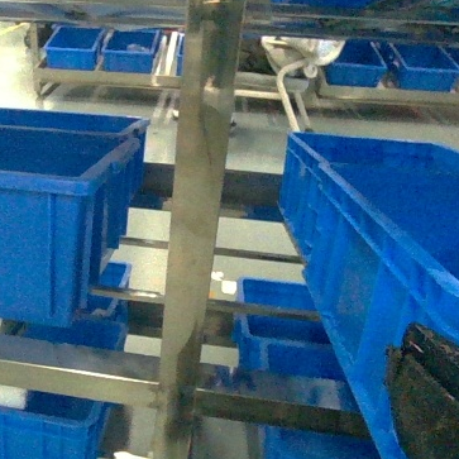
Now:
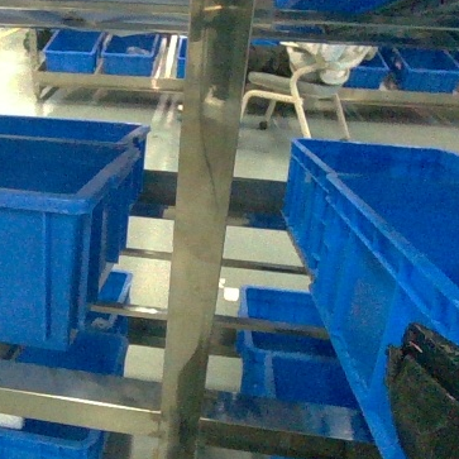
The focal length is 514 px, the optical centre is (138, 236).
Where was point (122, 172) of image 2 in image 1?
[122, 160]
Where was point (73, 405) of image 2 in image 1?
[76, 377]
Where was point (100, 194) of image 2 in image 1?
[102, 178]
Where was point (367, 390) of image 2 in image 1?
[353, 363]
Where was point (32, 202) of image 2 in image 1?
[38, 184]
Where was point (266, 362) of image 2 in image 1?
[261, 349]
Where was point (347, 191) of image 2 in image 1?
[337, 178]
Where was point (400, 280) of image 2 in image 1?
[384, 256]
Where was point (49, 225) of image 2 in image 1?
[54, 206]
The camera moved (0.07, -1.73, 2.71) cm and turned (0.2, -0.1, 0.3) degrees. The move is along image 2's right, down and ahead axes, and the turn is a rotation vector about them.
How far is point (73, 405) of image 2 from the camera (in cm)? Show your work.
In image 1: (76, 377)
Lens distortion: small
Corrected for the turn = (76, 377) rotated by (-0.2, 0.1, -0.3) degrees = (78, 379)
Shift in y = 379 - 405 = -26 px
Pixels from centre = 379 - 236 = 143 px
Depth = (focal length · move down - pixels from centre · move ahead) / shift = (514 · (-1.73) - 143 · 2.71) / (-26) = (-889.22 - 387.53) / (-26) = -1276.75 / (-26) = 49.1 cm
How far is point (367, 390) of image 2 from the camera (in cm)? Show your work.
In image 1: (353, 363)
Lens distortion: small
Corrected for the turn = (353, 363) rotated by (-0.2, 0.1, -0.3) degrees = (355, 364)
Shift in y = 364 - 390 = -26 px
Pixels from centre = 364 - 236 = 128 px
Depth = (focal length · move down - pixels from centre · move ahead) / shift = (514 · (-1.73) - 128 · 2.71) / (-26) = (-889.22 - 346.88) / (-26) = -1236.1 / (-26) = 47.5 cm
